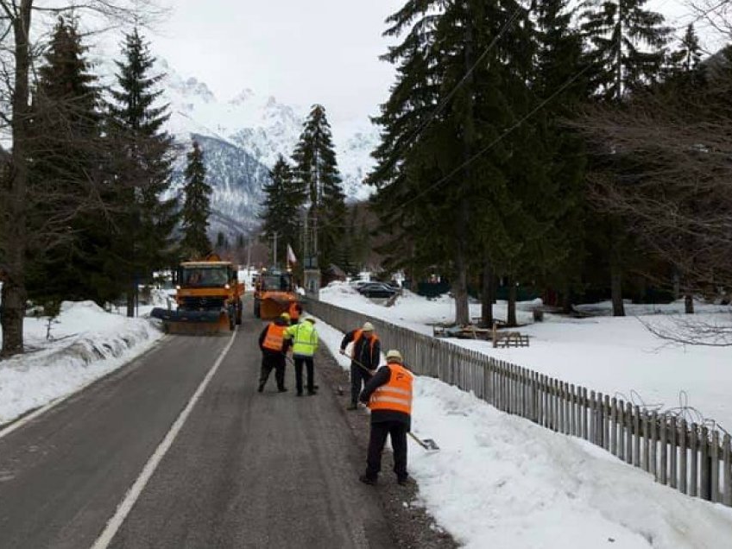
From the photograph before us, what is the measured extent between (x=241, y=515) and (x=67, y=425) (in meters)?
5.13

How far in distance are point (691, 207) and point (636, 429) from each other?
5764mm

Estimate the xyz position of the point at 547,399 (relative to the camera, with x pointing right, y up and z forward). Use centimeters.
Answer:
(265, -182, 930)

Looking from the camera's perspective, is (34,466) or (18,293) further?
(18,293)

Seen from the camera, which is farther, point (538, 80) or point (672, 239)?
point (538, 80)

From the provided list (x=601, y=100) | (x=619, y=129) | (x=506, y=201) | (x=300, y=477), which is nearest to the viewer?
(x=300, y=477)

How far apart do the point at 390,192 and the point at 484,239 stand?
5.32 meters

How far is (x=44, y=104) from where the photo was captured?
14.3 meters

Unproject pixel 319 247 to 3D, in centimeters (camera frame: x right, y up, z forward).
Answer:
(-486, 286, 6706)

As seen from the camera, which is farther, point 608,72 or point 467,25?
point 608,72

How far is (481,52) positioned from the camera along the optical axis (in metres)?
24.2

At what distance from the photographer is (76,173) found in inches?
690

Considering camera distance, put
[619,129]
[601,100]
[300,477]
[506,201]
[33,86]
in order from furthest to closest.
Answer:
[601,100], [506,201], [33,86], [619,129], [300,477]

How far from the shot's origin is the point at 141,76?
107 feet

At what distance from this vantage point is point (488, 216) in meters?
23.7

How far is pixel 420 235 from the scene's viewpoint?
25219 mm

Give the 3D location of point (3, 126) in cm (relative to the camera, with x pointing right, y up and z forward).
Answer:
(-794, 325, 1397)

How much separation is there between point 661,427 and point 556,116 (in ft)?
86.1

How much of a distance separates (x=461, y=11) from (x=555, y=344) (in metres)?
13.1

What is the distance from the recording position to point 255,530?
589 cm

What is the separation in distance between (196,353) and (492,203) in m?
12.3

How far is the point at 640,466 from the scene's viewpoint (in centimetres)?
702

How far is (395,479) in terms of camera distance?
25.0 ft
